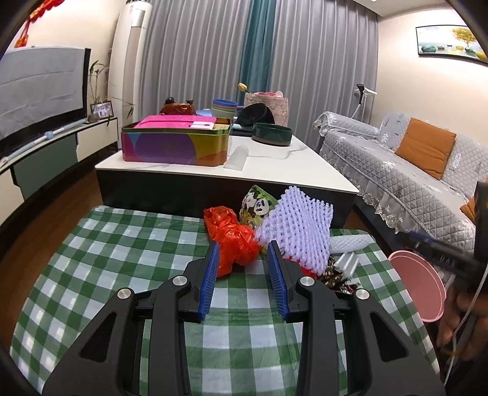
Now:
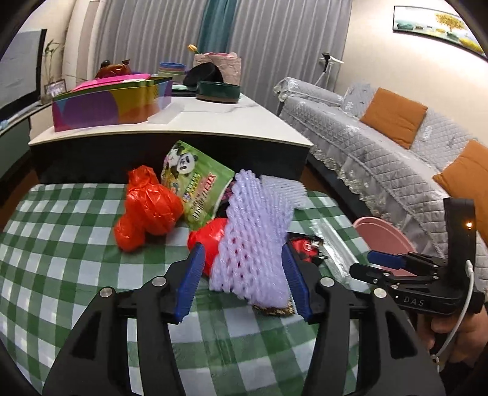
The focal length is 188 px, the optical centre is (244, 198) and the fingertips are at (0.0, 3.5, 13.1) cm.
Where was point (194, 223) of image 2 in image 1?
[266, 255]
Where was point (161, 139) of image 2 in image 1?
[237, 183]
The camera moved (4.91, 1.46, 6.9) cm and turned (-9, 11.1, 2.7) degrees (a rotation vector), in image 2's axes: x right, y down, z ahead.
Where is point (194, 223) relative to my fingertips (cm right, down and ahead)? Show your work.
In image 1: (266, 255)
Lens distortion: too large to triangulate
Depth ~ 24.4 cm
Right of the camera ~ -6.7 cm
Down from the camera ~ 3.3 cm
Offset = (right, down, depth) - fingertips = (-6.7, 3.3, 24.4) - (0.0, 3.5, 13.1) = (-6.7, -0.2, 11.3) cm
Is that point where the fingertips would close? no
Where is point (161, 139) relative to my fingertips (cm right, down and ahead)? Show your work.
In image 1: (237, 183)
Lens distortion: too large to triangulate
Depth ~ 25.7 cm
Right of the camera ~ -12.7 cm
Down from the camera ~ -9.1 cm
Offset = (right, down, depth) - fingertips = (-12.7, -9.1, 25.7) - (0.0, 3.5, 13.1) = (-12.7, -12.6, 12.6) cm
Is that point where the fingertips would close? no
